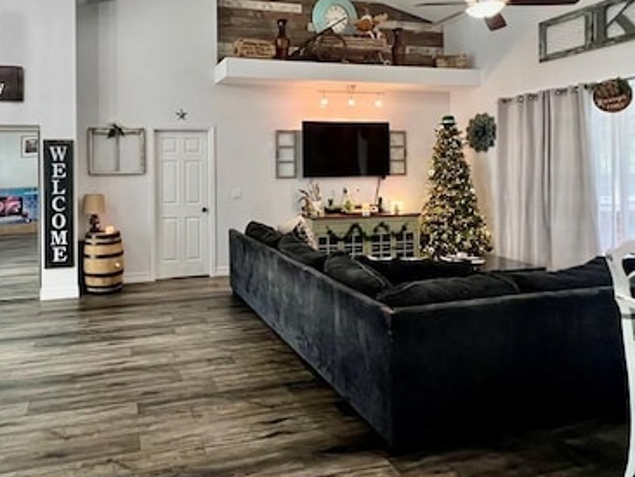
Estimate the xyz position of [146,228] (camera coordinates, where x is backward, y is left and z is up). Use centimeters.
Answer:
(-612, 229, 14)

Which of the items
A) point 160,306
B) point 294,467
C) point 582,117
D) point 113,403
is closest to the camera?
point 294,467

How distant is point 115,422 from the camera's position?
2768 millimetres

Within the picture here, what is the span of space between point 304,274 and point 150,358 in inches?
53.7

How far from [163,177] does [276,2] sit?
9.76 feet

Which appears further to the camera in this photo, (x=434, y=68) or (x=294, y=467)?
(x=434, y=68)

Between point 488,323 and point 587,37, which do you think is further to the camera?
point 587,37

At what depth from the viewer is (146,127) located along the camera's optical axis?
591 centimetres

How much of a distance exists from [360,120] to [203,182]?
8.34 feet

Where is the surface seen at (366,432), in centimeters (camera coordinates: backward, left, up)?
(-291, -22, -103)

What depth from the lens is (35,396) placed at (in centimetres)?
298

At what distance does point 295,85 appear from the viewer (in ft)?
22.0

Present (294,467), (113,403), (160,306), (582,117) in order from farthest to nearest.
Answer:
1. (582,117)
2. (160,306)
3. (113,403)
4. (294,467)

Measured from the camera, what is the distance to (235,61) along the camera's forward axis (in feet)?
18.7

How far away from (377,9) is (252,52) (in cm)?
247

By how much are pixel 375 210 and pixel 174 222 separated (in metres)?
2.91

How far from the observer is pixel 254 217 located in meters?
6.82

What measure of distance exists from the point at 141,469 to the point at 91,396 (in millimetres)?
884

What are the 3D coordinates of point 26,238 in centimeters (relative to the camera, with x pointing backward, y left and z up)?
(-497, 328, -2)

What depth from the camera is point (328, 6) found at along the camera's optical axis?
20.3ft

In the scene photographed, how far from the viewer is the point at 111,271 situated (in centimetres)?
537

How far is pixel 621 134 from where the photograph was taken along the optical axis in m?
5.75

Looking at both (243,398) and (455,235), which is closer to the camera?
(243,398)
